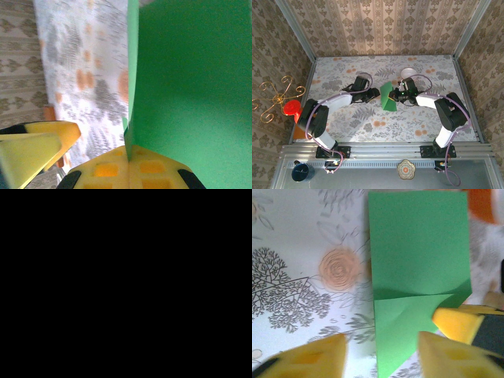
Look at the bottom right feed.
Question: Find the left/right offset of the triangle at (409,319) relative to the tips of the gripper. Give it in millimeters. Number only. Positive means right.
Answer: 28

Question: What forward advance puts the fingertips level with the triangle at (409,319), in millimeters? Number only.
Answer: 51

